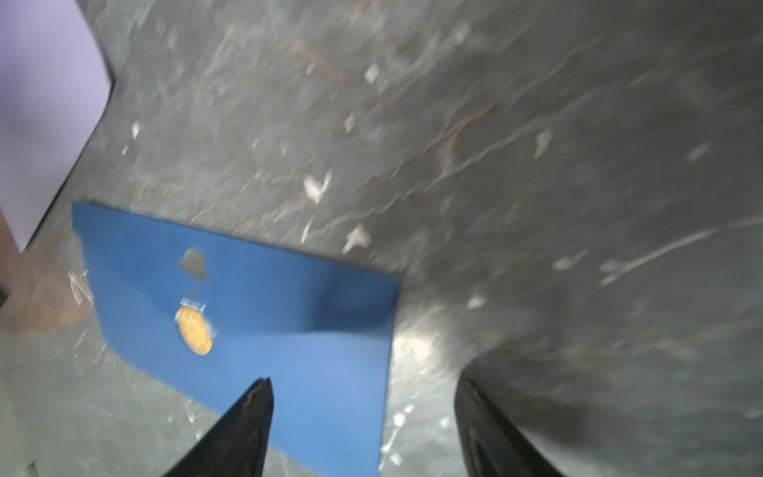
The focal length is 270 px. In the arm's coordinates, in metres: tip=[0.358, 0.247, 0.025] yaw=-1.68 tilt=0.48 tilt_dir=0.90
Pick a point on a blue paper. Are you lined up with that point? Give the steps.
Blue paper: pixel (300, 313)
Where the gripper would land: (382, 368)
Error right in the picture ≈ -0.039 m
Error up in the picture ≈ 0.015 m
Picture right, in the arm's axes = (cos(yaw), sin(yaw)) = (cos(-1.68), sin(-1.68)) = (-0.109, -0.994)
Picture up, in the arm's axes = (-sin(yaw), cos(yaw)) = (0.994, -0.109)
Move = error right * picture right + error up * picture up = -0.039 * (-0.109, -0.994) + 0.015 * (0.994, -0.109) = (0.019, 0.037) m
Goal = tip + move = (0.358, 0.247) + (0.019, 0.037) = (0.377, 0.284) m
Length of the move = sqrt(0.019^2 + 0.037^2) = 0.042 m
Lined up (within 0.02 m)? 0.042 >= 0.02, so no
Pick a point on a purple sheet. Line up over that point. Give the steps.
Purple sheet: pixel (54, 76)
Where the gripper would land: (382, 368)
Error right in the picture ≈ -0.203 m
Error up in the picture ≈ 0.122 m
Picture right, in the arm's axes = (cos(yaw), sin(yaw)) = (cos(-1.68), sin(-1.68)) = (-0.109, -0.994)
Picture up, in the arm's axes = (-sin(yaw), cos(yaw)) = (0.994, -0.109)
Move = error right * picture right + error up * picture up = -0.203 * (-0.109, -0.994) + 0.122 * (0.994, -0.109) = (0.143, 0.188) m
Goal = tip + move = (0.358, 0.247) + (0.143, 0.188) = (0.501, 0.435) m
Length of the move = sqrt(0.143^2 + 0.188^2) = 0.236 m
Already lined up (within 0.02 m)? 0.236 >= 0.02, so no
